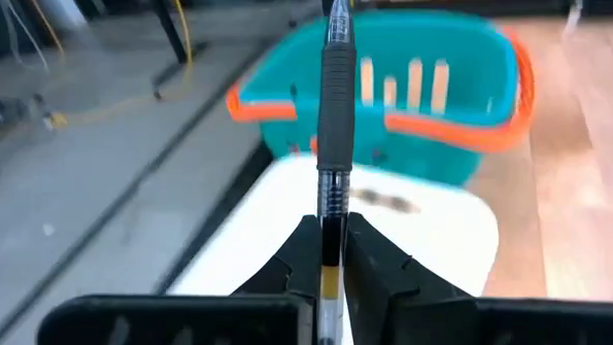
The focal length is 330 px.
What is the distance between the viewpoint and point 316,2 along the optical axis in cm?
313.7

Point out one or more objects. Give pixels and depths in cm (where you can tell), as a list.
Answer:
- pen [334, 98]: 9.5 cm
- basket [380, 98]

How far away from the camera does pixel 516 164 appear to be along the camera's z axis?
30.1cm

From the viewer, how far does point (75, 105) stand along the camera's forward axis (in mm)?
2455

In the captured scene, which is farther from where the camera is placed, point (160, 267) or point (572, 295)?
point (160, 267)

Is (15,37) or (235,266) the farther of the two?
(15,37)

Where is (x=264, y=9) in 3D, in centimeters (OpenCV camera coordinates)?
(-41.1, -158.0, 321.5)

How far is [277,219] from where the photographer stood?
0.731 feet

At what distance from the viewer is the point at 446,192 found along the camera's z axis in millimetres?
193

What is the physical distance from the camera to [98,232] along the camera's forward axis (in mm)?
1473

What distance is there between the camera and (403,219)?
22.0 cm

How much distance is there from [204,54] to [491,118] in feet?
9.30

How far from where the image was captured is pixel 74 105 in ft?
8.07

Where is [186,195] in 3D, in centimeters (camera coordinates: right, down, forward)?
(-56.0, 10.6, 155.0)

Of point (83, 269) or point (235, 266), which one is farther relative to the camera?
point (83, 269)

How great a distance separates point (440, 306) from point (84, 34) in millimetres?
4734

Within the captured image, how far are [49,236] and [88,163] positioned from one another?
51.7 centimetres
